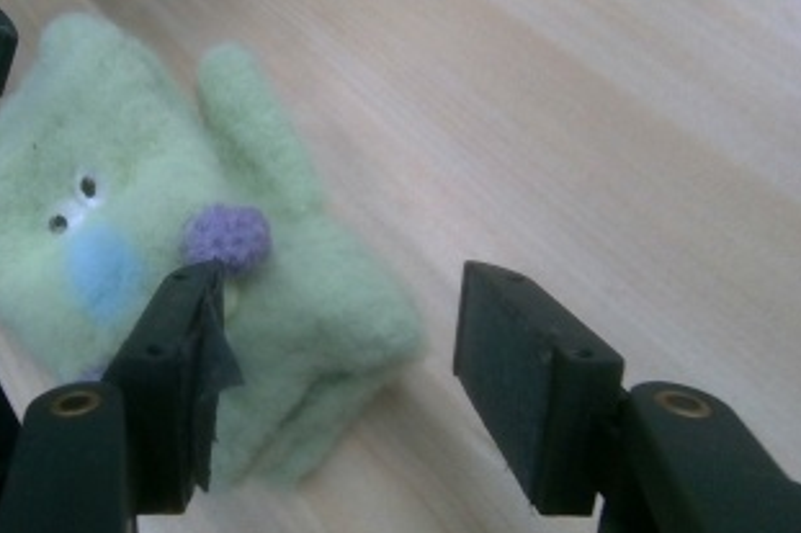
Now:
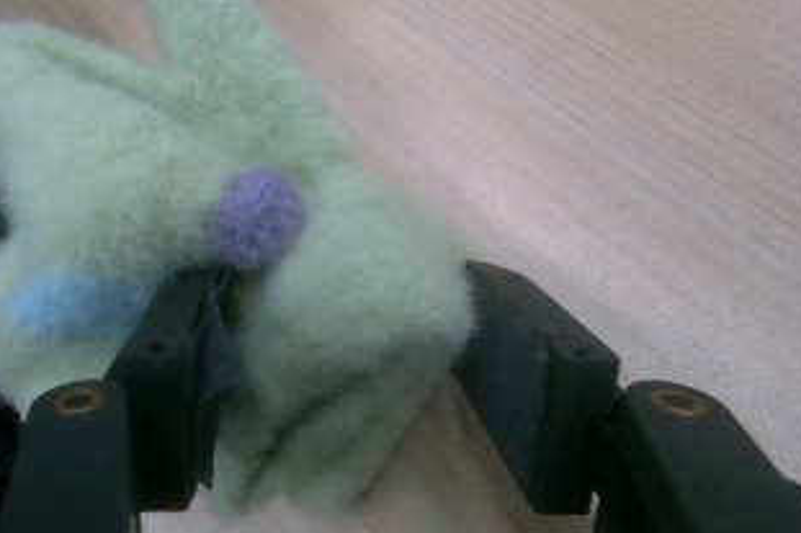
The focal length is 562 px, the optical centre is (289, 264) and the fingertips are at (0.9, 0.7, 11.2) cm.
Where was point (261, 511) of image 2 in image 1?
[227, 491]
